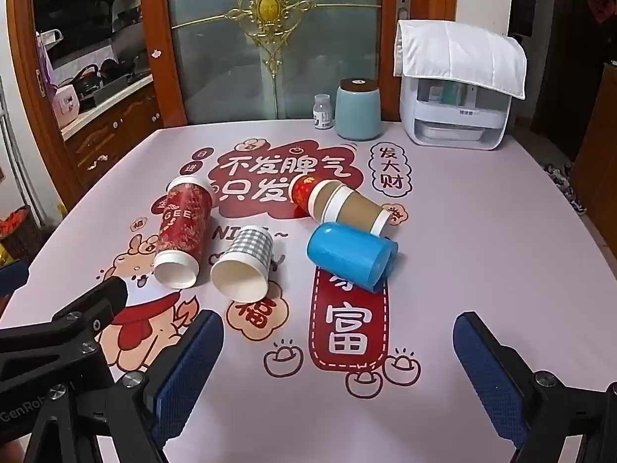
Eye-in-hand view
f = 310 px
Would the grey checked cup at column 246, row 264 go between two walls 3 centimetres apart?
nope
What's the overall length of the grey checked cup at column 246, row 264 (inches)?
At its longest, the grey checked cup at column 246, row 264 measures roughly 3.9 inches.
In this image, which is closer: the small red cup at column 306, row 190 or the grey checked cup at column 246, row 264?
Looking at the small red cup at column 306, row 190 and the grey checked cup at column 246, row 264, the camera sits closer to the grey checked cup.
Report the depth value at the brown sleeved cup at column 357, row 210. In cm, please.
From the lens, the brown sleeved cup at column 357, row 210 is about 42.0 centimetres away.
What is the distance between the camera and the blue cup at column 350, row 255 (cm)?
In camera coordinates, the blue cup at column 350, row 255 has a depth of 36.2 centimetres.
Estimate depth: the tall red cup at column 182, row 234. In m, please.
The camera is separated from the tall red cup at column 182, row 234 by 0.372 metres.
